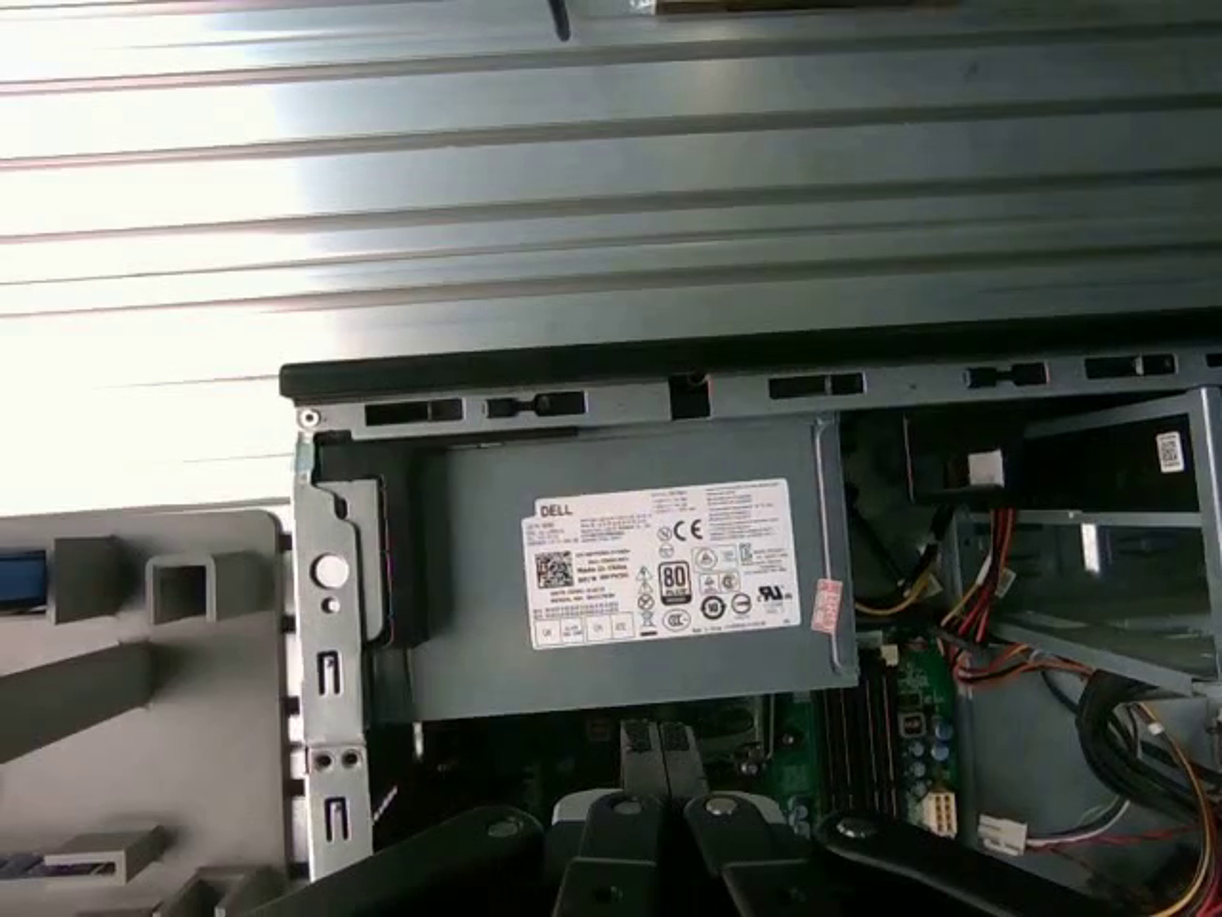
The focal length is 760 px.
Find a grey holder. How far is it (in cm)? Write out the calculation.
Location: (214, 587)
Edge pixels: (145, 590), (269, 585)
Size in pixels = √((269 - 145)² + (590 - 585)²) = 124 px
Actual size ≈ 5.4 cm
Depth = focal length × actual size / size in pixels = 760 × 5.4 / 124 = 33.1 cm
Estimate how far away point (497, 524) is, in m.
0.215
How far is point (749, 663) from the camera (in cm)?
21.6
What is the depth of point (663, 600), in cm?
21.6
